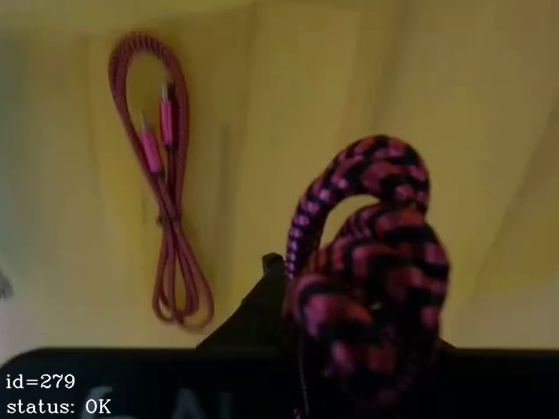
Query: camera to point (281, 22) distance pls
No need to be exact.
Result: approximately 6 in
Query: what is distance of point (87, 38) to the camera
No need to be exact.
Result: approximately 6 in
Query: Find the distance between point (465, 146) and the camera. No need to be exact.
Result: approximately 7 in
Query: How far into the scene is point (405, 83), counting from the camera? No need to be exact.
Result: approximately 7 in
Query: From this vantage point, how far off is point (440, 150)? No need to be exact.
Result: approximately 7 in
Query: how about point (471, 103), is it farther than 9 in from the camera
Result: no
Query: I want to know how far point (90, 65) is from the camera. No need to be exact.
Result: approximately 6 in
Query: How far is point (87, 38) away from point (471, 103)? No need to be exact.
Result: approximately 7 in
